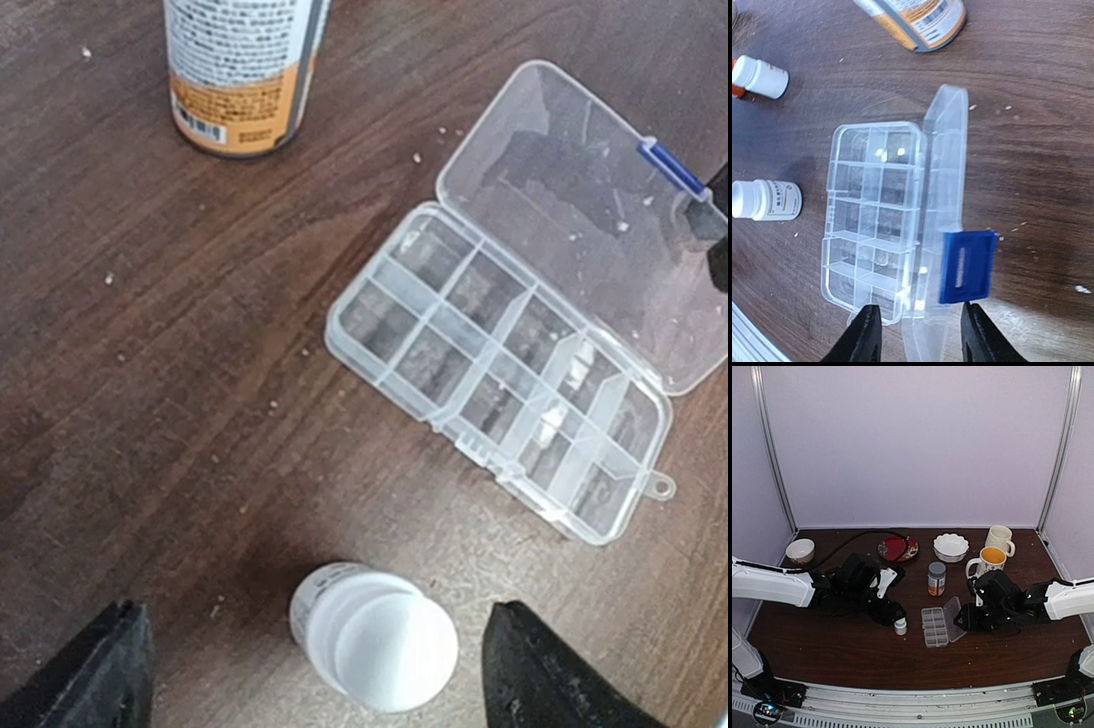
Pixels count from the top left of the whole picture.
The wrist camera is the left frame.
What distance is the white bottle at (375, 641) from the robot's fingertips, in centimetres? 2.4 cm.
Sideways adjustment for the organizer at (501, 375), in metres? Right by 0.062 m.
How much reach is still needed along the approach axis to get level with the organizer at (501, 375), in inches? 4.1 in.
